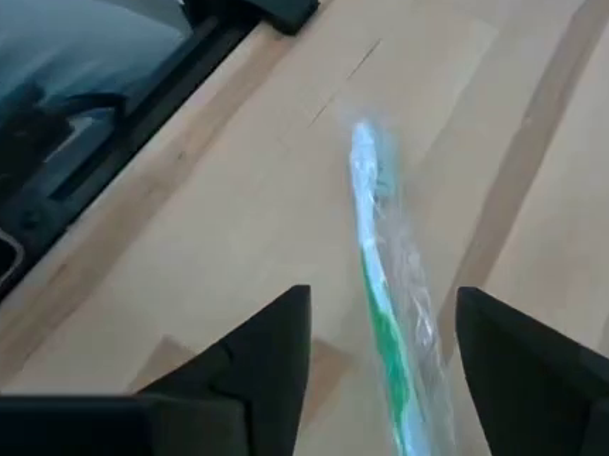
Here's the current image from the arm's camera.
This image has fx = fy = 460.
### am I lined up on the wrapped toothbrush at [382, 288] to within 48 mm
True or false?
true

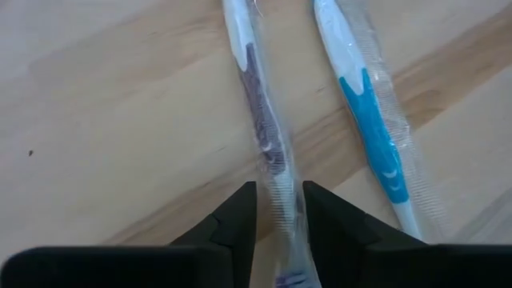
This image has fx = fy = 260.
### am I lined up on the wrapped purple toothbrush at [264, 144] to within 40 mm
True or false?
true

